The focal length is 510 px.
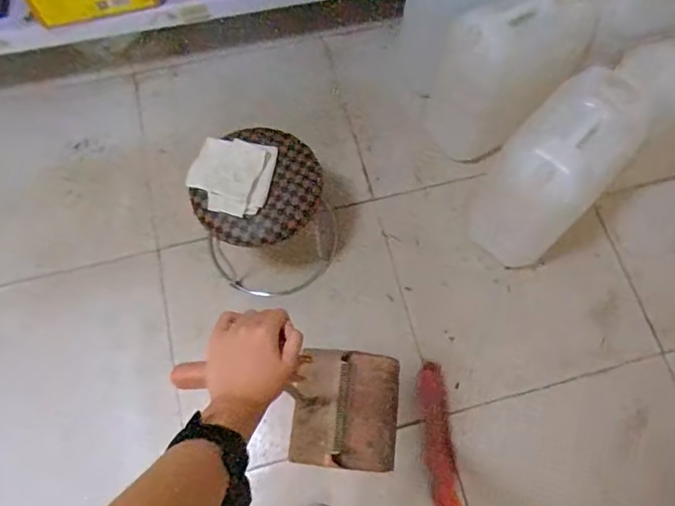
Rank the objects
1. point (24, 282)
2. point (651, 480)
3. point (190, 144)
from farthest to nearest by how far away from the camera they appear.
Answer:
point (190, 144), point (24, 282), point (651, 480)

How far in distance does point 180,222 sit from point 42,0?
0.594 meters

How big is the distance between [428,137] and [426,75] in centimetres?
21.2

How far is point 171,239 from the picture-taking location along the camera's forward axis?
1.395m

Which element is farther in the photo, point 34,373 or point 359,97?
point 359,97

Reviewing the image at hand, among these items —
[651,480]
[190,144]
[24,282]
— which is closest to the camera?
[651,480]

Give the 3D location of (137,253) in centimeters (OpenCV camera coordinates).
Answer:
(-53.2, 0.1, 139.6)

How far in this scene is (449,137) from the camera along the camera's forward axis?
1312mm

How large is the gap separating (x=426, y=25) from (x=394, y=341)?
0.865 meters

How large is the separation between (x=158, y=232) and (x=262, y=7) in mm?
708

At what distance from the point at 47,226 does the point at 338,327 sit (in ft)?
2.658

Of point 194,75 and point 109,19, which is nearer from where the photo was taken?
point 109,19

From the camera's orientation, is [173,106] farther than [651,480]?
Yes

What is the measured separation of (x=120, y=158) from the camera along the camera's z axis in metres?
1.502

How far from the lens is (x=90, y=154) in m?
1.494

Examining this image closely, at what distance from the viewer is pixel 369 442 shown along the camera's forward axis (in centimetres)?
122.3

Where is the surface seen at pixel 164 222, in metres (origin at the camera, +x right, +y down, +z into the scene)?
(-0.463, -0.082, 1.402)

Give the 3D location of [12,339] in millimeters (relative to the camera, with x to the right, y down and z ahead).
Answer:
(-828, 220, 1352)

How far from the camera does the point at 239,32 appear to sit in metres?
1.519

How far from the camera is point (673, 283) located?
138.5 centimetres

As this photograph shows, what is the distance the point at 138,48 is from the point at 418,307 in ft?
3.456

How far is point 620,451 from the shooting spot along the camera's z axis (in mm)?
1270

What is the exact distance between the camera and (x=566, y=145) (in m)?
1.010
